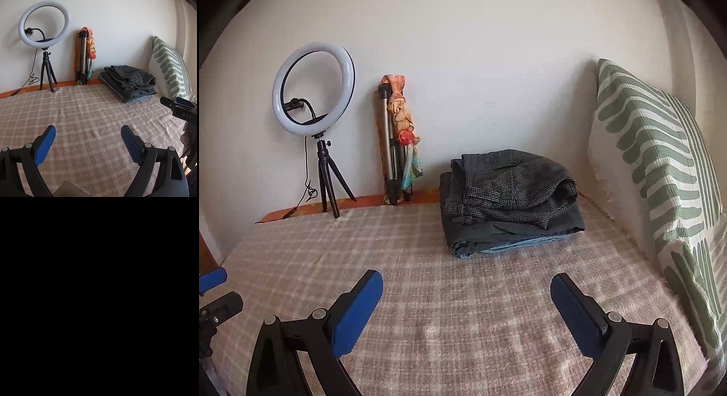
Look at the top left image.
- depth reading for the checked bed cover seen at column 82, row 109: 34.9 centimetres
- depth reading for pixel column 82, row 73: 46.7 centimetres
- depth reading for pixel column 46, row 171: 14.4 centimetres
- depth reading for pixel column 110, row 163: 19.3 centimetres
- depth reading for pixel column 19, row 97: 35.0 centimetres
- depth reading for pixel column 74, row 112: 32.8 centimetres
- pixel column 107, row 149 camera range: 22.8 centimetres
